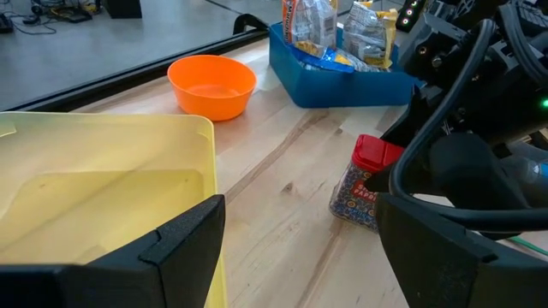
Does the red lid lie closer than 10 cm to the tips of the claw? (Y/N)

N.

